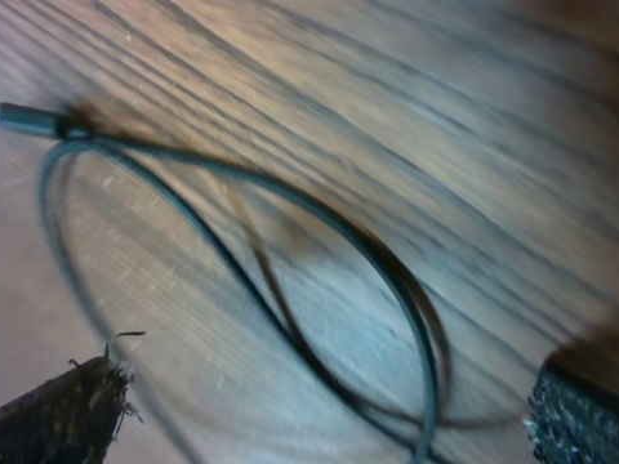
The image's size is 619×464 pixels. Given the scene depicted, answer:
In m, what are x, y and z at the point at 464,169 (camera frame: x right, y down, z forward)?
(0.032, -0.013, 0.084)

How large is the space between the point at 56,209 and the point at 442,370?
0.145 m

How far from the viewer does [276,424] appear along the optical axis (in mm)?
145

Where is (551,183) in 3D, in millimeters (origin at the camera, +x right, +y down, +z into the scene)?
(46, -9, 77)

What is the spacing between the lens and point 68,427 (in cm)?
7.6

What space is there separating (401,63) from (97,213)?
0.116 metres

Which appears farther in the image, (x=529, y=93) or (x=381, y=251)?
(x=381, y=251)

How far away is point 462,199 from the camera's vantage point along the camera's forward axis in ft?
0.284

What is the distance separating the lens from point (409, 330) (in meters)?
0.105

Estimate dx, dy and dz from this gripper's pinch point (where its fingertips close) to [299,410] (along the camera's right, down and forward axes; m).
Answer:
(-0.009, 0.024, 0.042)

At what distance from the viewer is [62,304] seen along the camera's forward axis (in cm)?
18.4

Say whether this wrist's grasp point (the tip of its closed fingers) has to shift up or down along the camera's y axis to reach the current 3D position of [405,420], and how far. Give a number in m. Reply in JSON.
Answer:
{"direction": "down", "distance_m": 0.019}

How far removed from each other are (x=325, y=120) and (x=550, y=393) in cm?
7.7

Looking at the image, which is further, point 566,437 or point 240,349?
point 240,349

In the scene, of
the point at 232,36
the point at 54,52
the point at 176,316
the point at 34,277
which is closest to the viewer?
the point at 232,36

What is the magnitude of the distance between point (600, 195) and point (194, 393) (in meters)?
0.148

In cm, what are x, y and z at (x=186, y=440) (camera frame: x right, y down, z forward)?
(-5.1, 8.7, 17.8)

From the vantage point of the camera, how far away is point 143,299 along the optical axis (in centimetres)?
15.4

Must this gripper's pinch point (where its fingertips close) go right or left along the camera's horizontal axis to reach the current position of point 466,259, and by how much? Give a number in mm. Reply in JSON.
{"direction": "right", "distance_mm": 29}

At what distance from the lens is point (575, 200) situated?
76 mm

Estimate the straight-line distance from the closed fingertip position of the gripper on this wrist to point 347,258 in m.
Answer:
0.030

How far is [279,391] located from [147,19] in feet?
0.375

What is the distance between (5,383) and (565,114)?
0.993 feet

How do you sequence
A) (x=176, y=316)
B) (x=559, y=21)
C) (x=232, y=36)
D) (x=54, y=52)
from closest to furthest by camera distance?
(x=559, y=21) < (x=232, y=36) < (x=54, y=52) < (x=176, y=316)

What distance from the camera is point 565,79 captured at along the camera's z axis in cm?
7.0

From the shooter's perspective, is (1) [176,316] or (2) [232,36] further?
(1) [176,316]

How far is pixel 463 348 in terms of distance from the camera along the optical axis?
100 millimetres
